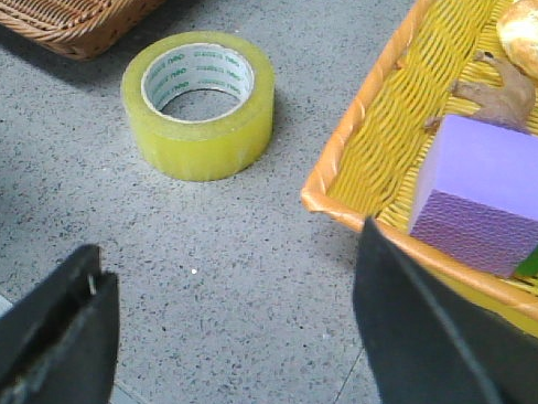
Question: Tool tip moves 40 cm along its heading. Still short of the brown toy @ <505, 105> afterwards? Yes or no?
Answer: No.

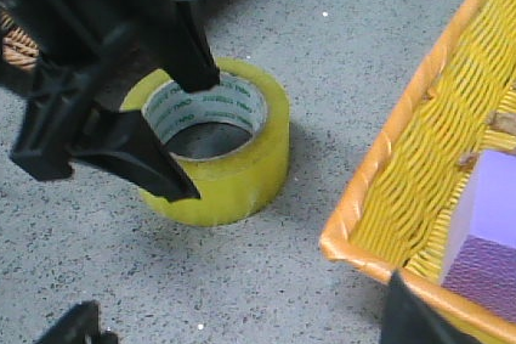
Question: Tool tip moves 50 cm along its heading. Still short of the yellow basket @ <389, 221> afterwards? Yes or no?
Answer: No.

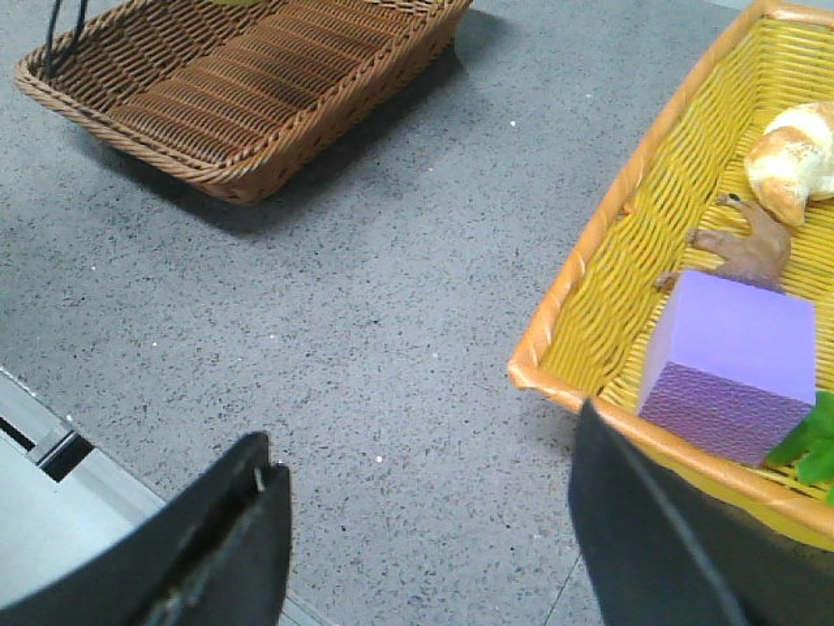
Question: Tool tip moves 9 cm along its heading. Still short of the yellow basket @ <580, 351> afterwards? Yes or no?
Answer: Yes.

